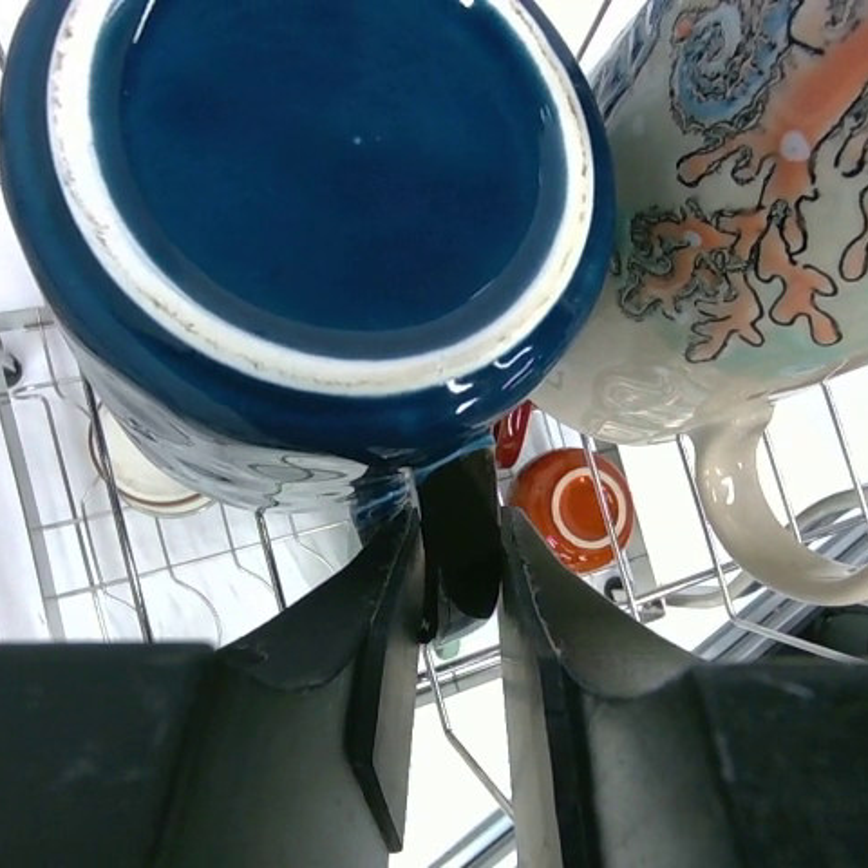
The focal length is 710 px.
<question>From this camera angle, which side of the navy mug at (313, 225) should you search to find the printed mug at (820, 152): left or right?</question>
<answer>right</answer>
<question>If the photo is flipped horizontally, on which side of the printed mug at (820, 152) would the navy mug at (313, 225) appear: left or right?</question>
<answer>right</answer>
